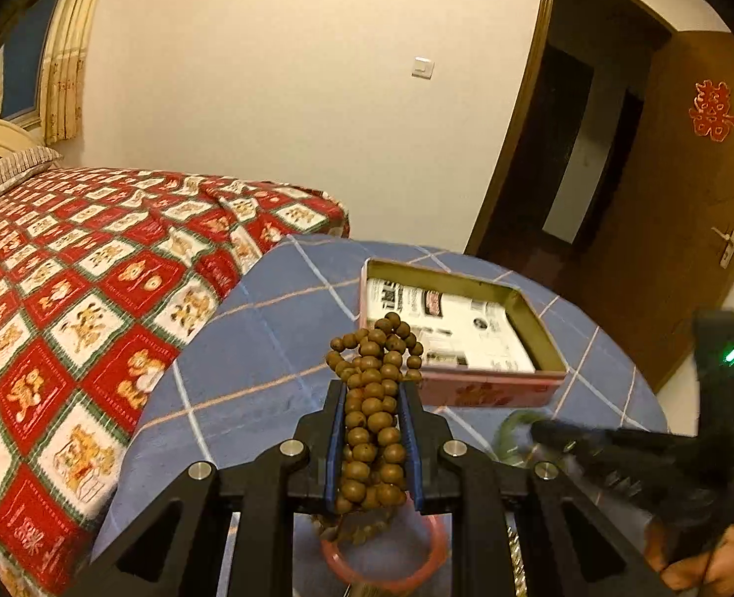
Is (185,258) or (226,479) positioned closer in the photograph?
(226,479)

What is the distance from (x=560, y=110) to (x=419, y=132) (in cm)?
214.6

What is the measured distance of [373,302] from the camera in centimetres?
33.5

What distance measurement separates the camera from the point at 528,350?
1.018ft

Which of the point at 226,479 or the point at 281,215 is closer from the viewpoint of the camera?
the point at 226,479

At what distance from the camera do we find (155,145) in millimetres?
1424

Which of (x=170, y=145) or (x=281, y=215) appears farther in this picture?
(x=170, y=145)

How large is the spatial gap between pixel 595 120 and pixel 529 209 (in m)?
1.303

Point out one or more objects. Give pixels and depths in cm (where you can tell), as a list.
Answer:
- open red tin [470, 390]: 23.1 cm
- blue round table [247, 356]: 23.6 cm
- red patterned cover [70, 291]
- brown door [689, 192]

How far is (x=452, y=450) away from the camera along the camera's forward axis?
0.074 m

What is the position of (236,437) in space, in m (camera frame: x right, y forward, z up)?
(-0.088, 0.176, -0.092)

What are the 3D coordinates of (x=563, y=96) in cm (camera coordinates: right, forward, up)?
(189.0, 200.1, 199.1)

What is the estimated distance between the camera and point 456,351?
0.988 ft

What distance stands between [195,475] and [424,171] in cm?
146.1

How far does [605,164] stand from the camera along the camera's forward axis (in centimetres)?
223.0

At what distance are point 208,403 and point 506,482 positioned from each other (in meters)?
0.198

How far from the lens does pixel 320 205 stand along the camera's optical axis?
584 millimetres

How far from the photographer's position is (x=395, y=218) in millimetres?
1492
